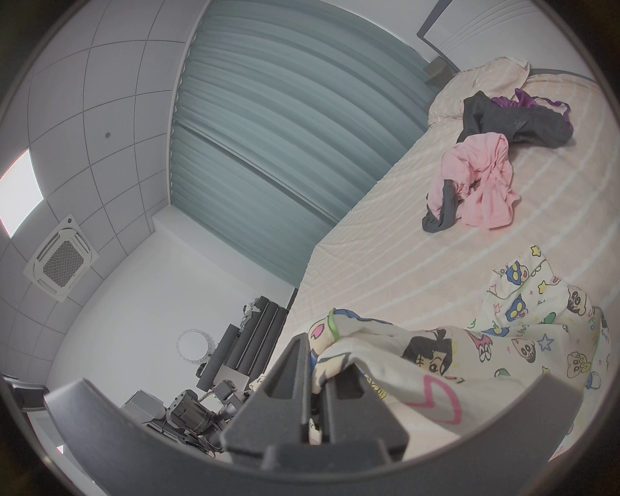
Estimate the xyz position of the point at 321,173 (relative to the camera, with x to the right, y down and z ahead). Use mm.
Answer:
(121, -731, 1554)

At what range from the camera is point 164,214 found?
2384 millimetres

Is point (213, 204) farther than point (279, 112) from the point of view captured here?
Yes

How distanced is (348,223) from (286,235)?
1.139m

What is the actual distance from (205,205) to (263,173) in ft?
4.072

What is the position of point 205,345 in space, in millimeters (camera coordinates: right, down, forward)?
(-1555, 1451, 2047)

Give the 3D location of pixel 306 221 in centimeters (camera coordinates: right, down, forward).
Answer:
(-3.7, -31.9, 195.0)

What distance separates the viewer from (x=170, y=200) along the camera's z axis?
246.5 centimetres

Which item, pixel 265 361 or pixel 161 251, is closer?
pixel 265 361

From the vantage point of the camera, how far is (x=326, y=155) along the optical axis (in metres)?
1.425

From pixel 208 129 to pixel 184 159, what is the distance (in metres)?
0.682

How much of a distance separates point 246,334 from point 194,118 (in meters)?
2.903

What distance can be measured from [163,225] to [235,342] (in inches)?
89.65

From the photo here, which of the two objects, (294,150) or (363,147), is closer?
(363,147)

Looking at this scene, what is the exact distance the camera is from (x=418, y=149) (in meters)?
0.801

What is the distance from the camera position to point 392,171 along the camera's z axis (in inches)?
39.89

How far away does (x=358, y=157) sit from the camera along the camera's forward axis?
135.5 centimetres

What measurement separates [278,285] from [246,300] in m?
0.624

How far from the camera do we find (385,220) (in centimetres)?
76.4

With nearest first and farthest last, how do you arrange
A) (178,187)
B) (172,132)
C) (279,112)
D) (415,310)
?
(415,310) → (279,112) → (172,132) → (178,187)

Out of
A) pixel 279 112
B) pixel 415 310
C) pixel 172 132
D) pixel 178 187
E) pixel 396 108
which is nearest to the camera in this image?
pixel 415 310

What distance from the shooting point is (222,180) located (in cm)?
190.6

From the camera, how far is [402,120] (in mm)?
1038
